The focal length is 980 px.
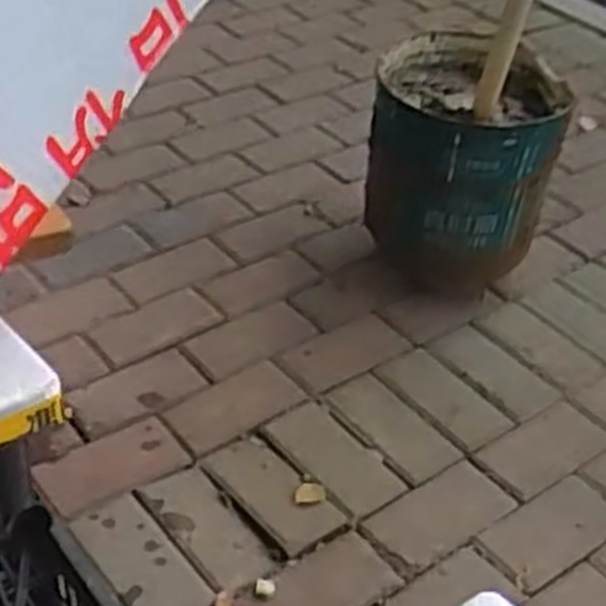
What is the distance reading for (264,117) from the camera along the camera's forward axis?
1.970 meters

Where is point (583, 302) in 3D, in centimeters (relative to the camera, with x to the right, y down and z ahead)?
(43.1, 0.0, 154.2)

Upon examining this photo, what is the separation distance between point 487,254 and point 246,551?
2.048 ft

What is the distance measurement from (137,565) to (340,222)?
75.6 cm

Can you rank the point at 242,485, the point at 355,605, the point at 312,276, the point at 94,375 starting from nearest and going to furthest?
the point at 355,605 → the point at 242,485 → the point at 94,375 → the point at 312,276

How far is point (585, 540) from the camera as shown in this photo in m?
1.181

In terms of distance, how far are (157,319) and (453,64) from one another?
0.585m

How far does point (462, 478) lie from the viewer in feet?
4.139

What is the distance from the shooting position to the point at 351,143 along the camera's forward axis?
1.867 m

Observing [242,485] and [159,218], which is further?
[159,218]

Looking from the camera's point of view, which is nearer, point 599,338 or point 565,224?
point 599,338

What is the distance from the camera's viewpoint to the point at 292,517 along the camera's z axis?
121.6 centimetres

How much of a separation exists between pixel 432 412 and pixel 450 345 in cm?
13.2

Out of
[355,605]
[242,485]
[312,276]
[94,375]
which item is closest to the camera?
[355,605]

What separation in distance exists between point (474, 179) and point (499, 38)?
0.191m

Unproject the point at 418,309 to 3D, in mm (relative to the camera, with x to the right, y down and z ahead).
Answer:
(174, 11, 1507)

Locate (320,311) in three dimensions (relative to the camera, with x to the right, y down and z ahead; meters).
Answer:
(0.027, 0.013, 1.502)

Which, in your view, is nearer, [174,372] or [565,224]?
[174,372]

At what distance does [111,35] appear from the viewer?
347 mm

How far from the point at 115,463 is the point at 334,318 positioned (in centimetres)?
41.7

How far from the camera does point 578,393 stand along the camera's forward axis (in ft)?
4.569

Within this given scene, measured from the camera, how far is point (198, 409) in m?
1.330

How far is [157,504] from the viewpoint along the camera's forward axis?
1215 mm
